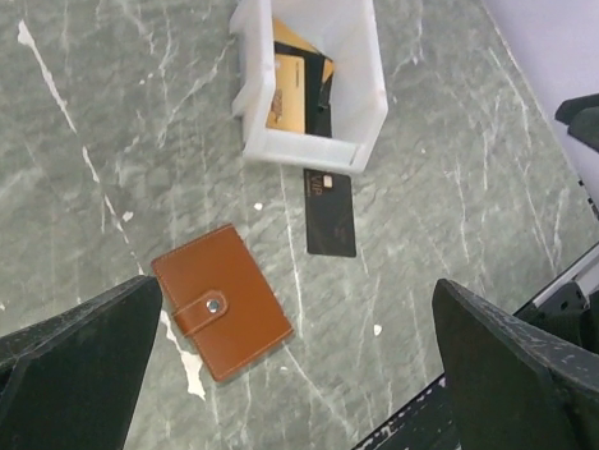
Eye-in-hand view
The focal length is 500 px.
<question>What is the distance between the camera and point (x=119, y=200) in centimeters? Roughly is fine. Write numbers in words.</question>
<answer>thirty-nine centimetres</answer>
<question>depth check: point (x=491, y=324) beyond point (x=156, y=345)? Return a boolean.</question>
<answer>false</answer>
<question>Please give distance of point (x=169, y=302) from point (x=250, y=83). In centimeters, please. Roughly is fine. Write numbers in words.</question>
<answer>nineteen centimetres</answer>
